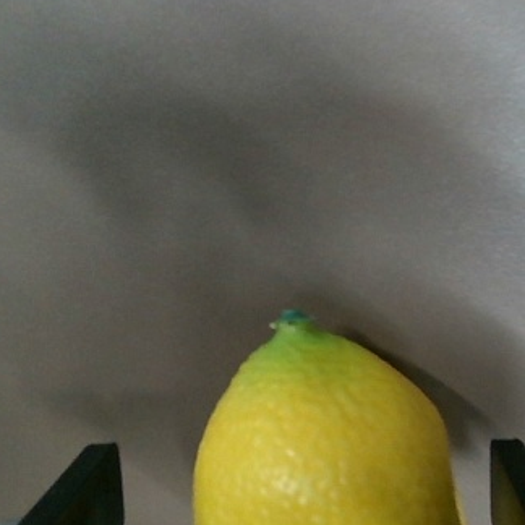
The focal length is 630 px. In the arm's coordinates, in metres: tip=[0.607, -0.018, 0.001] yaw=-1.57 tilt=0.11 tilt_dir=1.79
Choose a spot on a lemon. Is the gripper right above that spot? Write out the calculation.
Lemon: pixel (321, 478)
Going straight down, the gripper lands at: (307, 449)
Gap right in the picture ≈ 0.010 m
Gap up in the picture ≈ 0.017 m, after correcting for the viewing angle (in raw pixels, the point is below the landing spot)
Picture right, in the arm's axes = (cos(yaw), sin(yaw)) = (cos(-1.57), sin(-1.57)) = (0.001, -1.000)
Picture up, in the arm's axes = (-sin(yaw), cos(yaw)) = (1.000, 0.001)
Move = gap right · picture right + gap up · picture up = 0.010 · (0.001, -1.000) + 0.017 · (1.000, 0.001) = (0.017, -0.010) m
Target = tip + move = (0.607, -0.018) + (0.017, -0.010) = (0.624, -0.028) m
Length of the move = √(0.017² + (-0.010)²) = 0.01972 m
Lined up (within 0.02 m)? 0.01972 < 0.02, so yes
